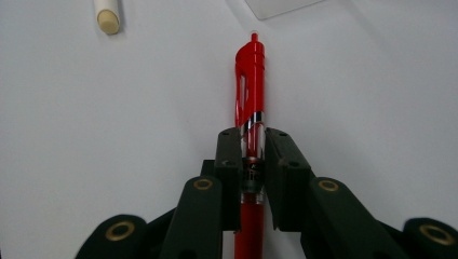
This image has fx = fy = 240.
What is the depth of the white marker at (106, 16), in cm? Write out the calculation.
True size ≈ 1.2 cm
Opposite edges: (96, 18), (118, 15)
Apparent size = √((118 - 96)² + (18 - 15)²) = 22 px
Depth = focal length × true size / apparent size = 240 × 1.2 / 22 = 13.1 cm
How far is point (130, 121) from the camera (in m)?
0.121
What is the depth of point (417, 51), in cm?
14.3
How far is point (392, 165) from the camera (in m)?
0.115
